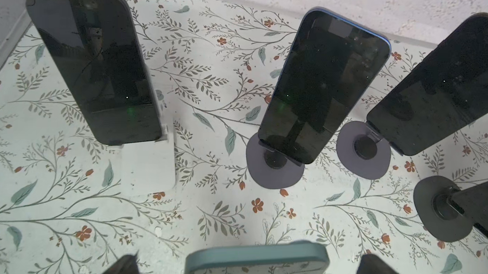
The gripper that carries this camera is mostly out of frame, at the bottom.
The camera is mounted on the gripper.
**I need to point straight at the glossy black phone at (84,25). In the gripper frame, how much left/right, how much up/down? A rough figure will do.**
Left by 14 centimetres, then up by 8 centimetres.

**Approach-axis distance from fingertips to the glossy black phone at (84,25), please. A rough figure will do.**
14 centimetres.

